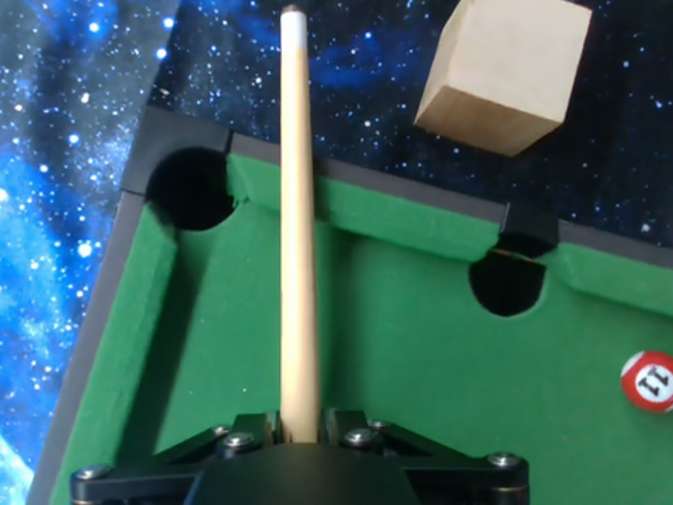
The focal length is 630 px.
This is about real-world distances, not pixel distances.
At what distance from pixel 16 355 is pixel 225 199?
133 millimetres

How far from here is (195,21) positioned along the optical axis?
0.339 meters

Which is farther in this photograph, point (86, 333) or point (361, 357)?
point (361, 357)

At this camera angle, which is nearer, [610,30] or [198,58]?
[198,58]

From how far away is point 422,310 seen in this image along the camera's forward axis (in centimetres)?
28.1

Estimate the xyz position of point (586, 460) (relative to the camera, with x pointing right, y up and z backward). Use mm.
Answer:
(108, -90, -280)

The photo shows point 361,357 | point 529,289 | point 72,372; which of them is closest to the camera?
point 72,372

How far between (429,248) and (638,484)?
0.137 m

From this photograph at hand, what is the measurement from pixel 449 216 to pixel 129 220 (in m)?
0.132

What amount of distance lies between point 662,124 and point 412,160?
5.63 inches

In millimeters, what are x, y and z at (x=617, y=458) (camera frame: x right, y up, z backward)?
(122, -89, -282)

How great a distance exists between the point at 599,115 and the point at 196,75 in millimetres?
222

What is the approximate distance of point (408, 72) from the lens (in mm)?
349

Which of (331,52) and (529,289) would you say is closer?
(529,289)

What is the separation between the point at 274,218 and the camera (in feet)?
0.911

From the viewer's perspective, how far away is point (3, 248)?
12.41 inches

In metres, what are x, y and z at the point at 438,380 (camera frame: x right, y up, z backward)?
(0.044, -0.056, -0.278)

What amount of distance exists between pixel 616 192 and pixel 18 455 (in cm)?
33.7

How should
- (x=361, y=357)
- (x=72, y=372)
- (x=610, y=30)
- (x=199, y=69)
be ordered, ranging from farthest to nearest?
(x=610, y=30)
(x=199, y=69)
(x=361, y=357)
(x=72, y=372)

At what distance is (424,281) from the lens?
282 millimetres

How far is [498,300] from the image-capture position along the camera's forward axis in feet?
0.960

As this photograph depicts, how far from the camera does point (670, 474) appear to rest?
11.16 inches

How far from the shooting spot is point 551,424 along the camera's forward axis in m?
0.281
